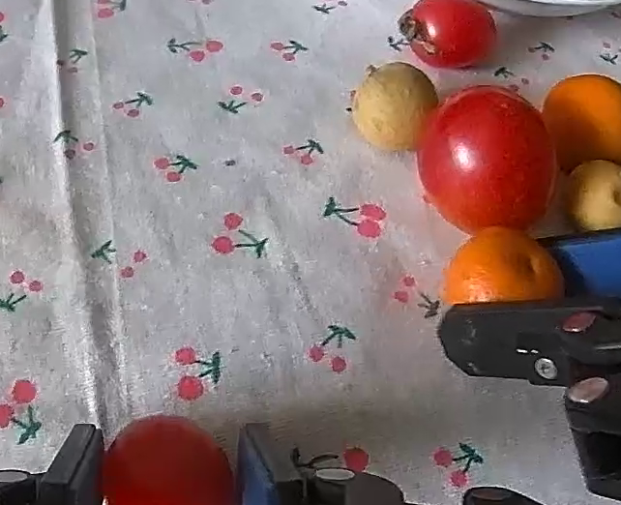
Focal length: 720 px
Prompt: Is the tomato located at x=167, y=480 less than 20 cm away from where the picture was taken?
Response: yep

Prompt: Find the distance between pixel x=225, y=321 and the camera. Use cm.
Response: ~18.9 cm

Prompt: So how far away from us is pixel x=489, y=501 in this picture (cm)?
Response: ~9.8 cm

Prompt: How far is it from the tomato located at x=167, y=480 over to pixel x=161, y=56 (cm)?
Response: ~15.9 cm

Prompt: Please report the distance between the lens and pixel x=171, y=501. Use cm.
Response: ~13.5 cm

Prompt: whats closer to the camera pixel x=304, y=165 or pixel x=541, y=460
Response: pixel x=541, y=460

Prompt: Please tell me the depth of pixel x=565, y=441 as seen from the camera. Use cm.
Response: ~18.2 cm

